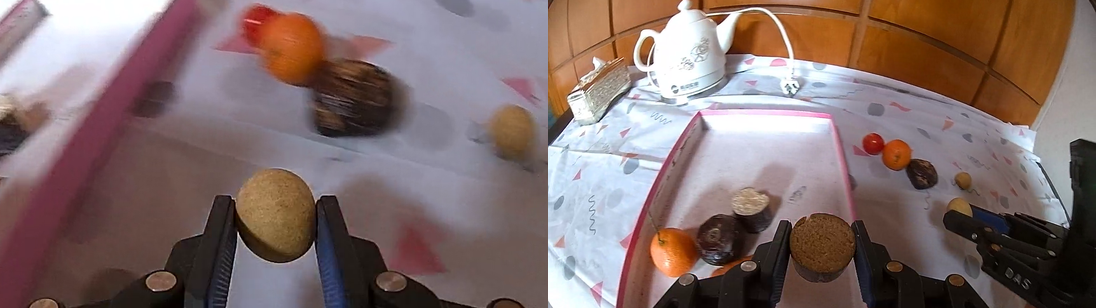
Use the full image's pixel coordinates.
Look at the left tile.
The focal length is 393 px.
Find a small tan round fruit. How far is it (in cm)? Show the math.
Location: (275, 225)
Opposite edges: (276, 169), (276, 262)
Size in the image = 262 - 169 = 93 px
True size ~ 2.8 cm
Depth = focal length * true size / size in the image = 393 * 2.8 / 93 = 11.8 cm
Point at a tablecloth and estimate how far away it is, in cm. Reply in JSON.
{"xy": [506, 231], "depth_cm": 14.9}
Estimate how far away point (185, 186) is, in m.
0.186
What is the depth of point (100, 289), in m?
0.150
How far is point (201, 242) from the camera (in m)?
0.095
